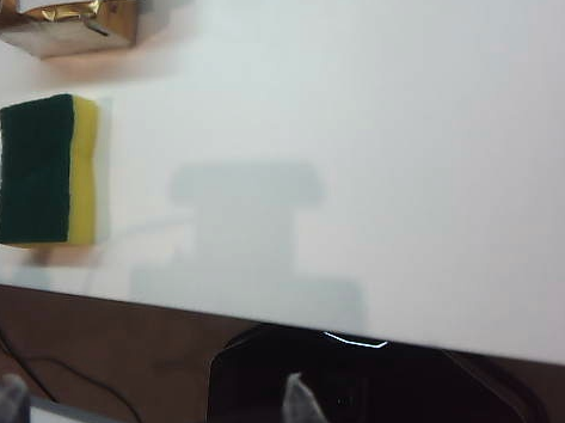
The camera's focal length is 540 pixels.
fingertip distance (the sponge) - 11.7 inches
